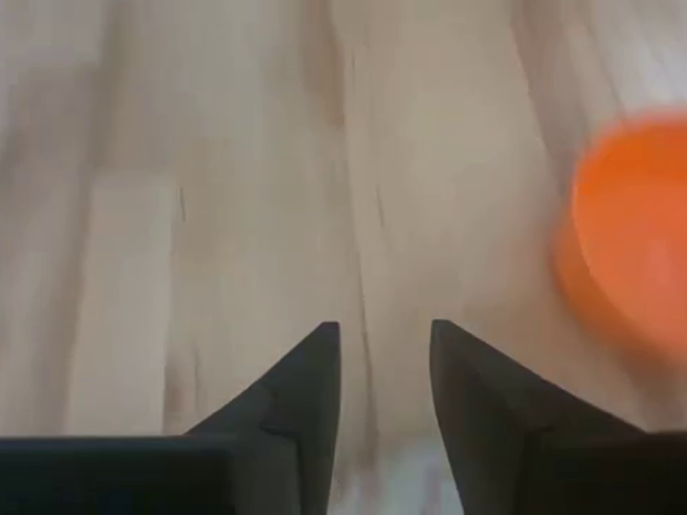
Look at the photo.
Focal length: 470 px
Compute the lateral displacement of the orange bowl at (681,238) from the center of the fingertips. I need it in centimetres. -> 15.9 centimetres right
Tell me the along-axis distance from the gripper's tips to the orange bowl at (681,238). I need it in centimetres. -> 12.7 centimetres
